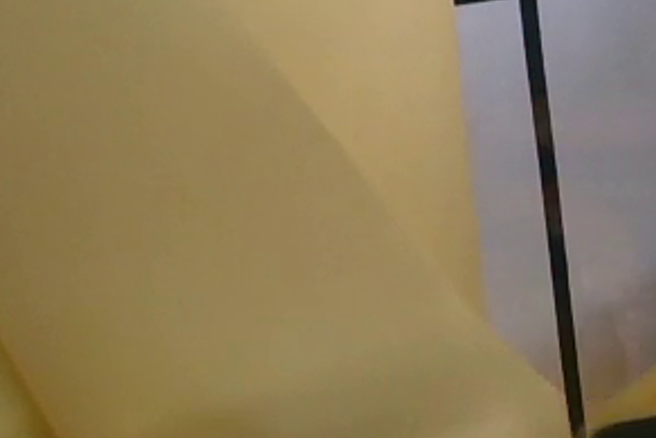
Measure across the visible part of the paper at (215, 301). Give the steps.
Real size: about 4.1 cm
Edges: (57, 435), (363, 177)
Size in pixels = sqrt((363 - 57)^2 + (435 - 177)^2) = 400 px
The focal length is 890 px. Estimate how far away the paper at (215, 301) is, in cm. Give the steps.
Depth = focal length * real size / size in pixels = 890 * 4.1 / 400 = 9.1 cm
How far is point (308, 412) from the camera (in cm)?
9.5
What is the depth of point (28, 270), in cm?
7.7
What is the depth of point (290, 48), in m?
0.098
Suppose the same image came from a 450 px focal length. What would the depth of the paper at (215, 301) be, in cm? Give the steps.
Depth = focal length * real size / size in pixels = 450 * 4.1 / 400 = 4.6 cm
